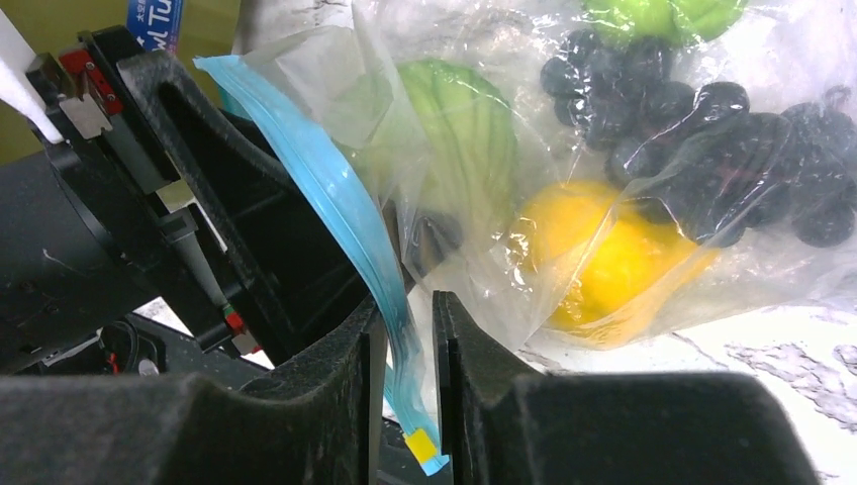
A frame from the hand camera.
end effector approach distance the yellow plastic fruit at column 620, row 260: 0.033 m
